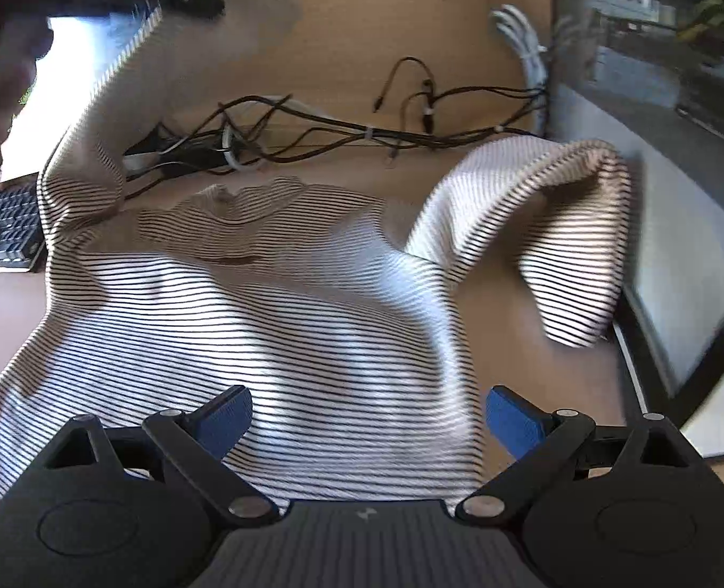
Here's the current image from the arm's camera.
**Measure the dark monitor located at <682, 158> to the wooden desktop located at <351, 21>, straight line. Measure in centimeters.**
39.4

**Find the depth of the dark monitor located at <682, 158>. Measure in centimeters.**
14.6

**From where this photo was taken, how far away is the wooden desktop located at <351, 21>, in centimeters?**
38.8

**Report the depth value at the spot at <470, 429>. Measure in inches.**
6.6

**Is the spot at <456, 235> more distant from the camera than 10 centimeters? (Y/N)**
Y

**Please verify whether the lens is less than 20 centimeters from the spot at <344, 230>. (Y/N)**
N

